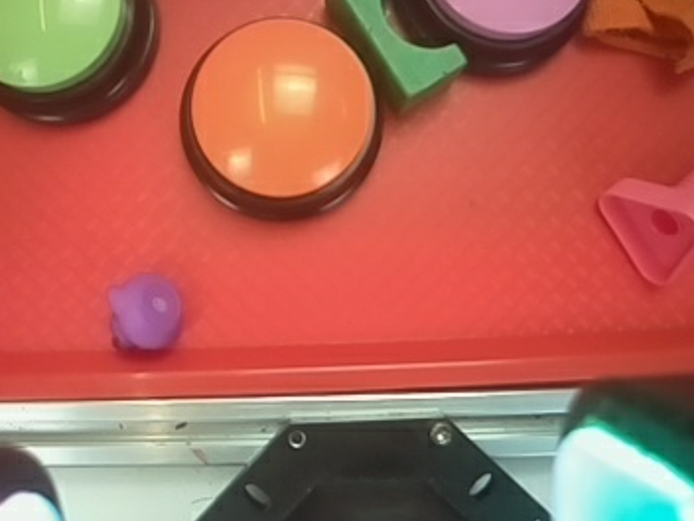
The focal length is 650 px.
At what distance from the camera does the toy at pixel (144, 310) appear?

The toy at pixel (144, 310) sits about 262 mm away.

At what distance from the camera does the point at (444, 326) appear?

The point at (444, 326) sits about 293 mm away.

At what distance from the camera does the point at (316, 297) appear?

The point at (316, 297) sits about 289 mm away.

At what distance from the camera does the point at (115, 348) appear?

The point at (115, 348) sits about 281 mm away.

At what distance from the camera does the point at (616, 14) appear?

The point at (616, 14) sits about 288 mm away.

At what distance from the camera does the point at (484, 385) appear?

The point at (484, 385) sits about 285 mm away.

